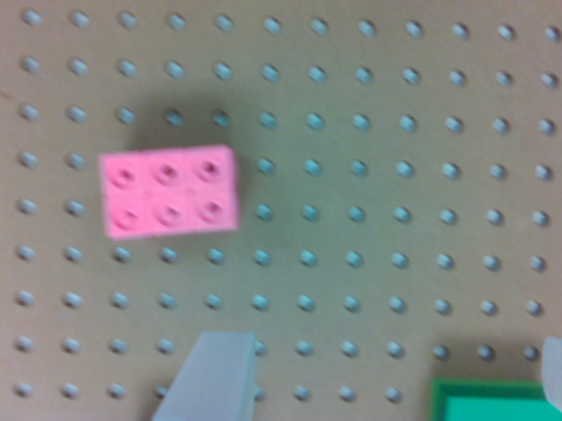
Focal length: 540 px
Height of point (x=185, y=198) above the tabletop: 3.9 cm
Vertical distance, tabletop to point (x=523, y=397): 2.7 cm
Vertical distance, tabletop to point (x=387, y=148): 0.0 cm
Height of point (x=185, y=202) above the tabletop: 3.9 cm
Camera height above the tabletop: 29.3 cm
